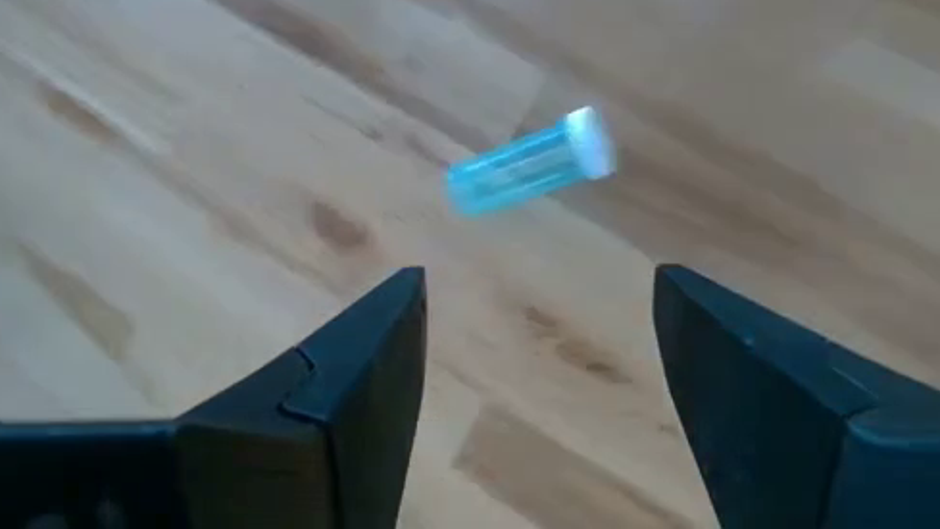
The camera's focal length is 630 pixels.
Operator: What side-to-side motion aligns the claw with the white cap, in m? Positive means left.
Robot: -0.025
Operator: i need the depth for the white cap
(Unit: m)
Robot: 0.227
